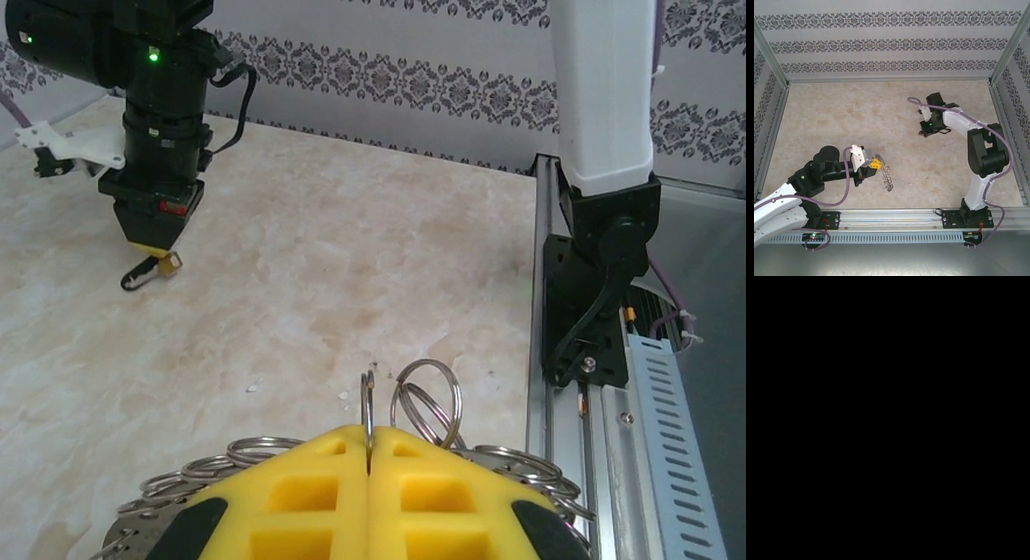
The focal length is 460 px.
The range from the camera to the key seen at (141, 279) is 44cm.
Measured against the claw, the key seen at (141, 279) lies left.
